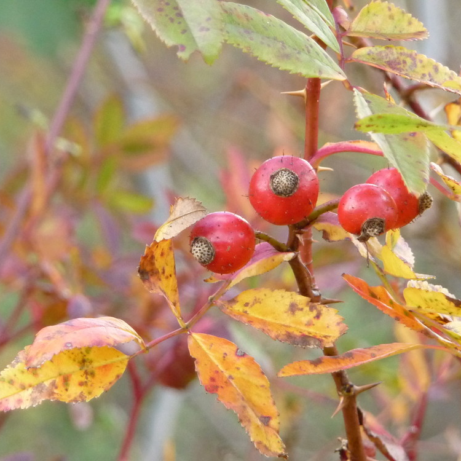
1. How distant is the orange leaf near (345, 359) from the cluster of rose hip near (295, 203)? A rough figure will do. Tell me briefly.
Around 1 in.
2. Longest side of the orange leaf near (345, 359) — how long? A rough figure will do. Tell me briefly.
1 in end to end.
